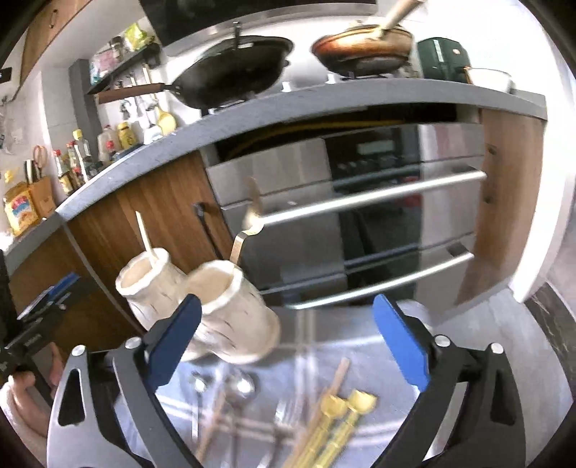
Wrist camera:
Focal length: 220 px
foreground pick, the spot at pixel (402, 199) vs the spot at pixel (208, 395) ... spot at pixel (208, 395)
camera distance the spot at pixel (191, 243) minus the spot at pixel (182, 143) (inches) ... 5
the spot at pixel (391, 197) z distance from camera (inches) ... 13
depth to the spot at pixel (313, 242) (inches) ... 17
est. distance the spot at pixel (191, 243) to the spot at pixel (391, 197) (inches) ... 15
